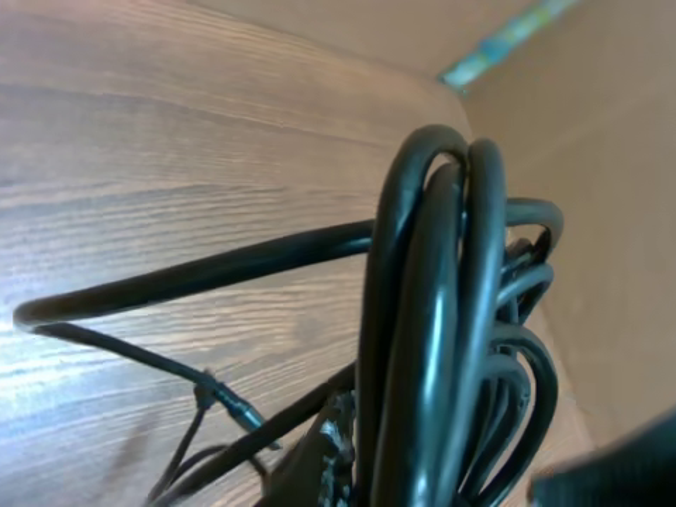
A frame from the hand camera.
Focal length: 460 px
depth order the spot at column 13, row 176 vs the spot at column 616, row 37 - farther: The spot at column 616, row 37
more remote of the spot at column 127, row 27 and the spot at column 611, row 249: The spot at column 611, row 249
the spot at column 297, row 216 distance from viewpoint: 56.5 centimeters
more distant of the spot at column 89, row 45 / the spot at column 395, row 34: The spot at column 395, row 34
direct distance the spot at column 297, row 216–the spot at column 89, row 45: 27.5 centimeters
